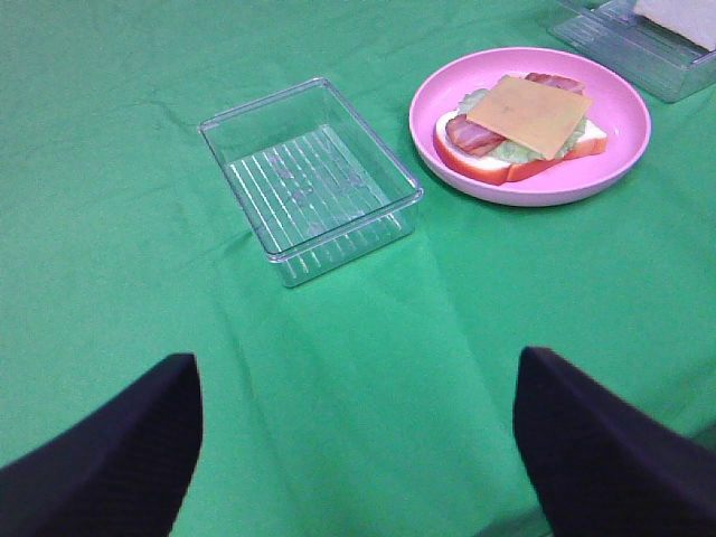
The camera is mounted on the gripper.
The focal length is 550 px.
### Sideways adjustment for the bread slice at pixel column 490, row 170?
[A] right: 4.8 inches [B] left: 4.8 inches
[A] right: 4.8 inches

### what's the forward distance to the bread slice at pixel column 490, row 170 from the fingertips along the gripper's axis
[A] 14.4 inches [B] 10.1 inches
[A] 14.4 inches

